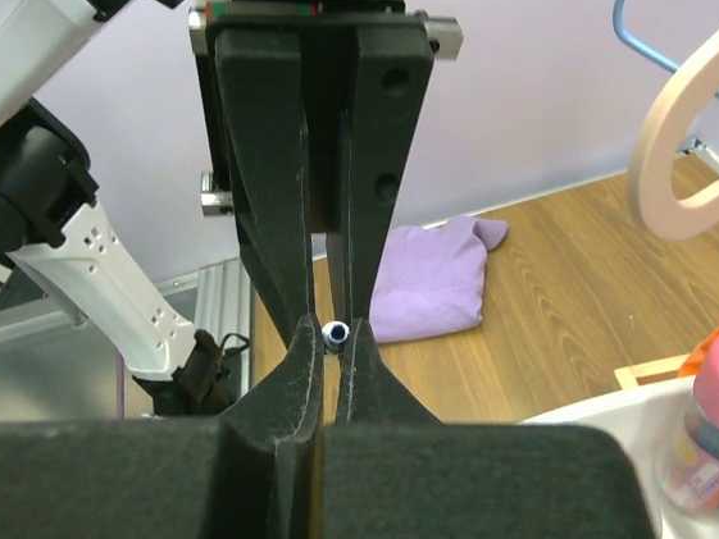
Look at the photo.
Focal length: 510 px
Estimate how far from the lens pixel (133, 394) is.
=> 69.3 centimeters
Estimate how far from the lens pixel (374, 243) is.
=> 16.2 centimeters
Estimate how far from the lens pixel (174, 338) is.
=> 51.4 centimeters
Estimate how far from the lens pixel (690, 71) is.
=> 15.9 centimeters
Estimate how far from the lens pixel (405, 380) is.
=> 61.0 centimeters
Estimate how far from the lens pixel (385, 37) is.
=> 13.3 centimeters
